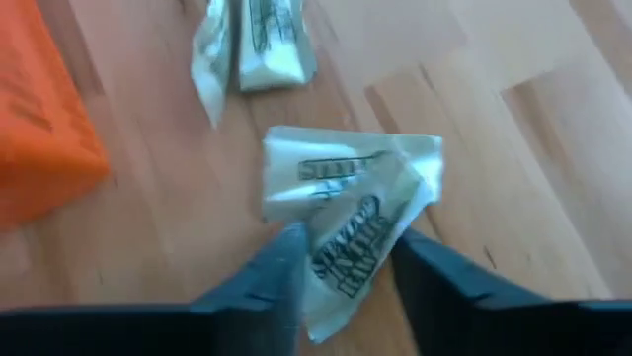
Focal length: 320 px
The wooden table near (513, 198) vs the orange tray near (39, 129): is the first one nearer the camera?
a. No b. Yes
a
the camera and the spot at (217, 148) more than 6 centimeters apart?
a. No b. Yes
b
distance camera the crumpled white-and-green Stevia packet near (352, 214)
a. 5 centimeters b. 10 centimeters
b
depth from camera for the spot at (186, 56)
a. 8 centimeters b. 18 centimeters c. 12 centimeters
c
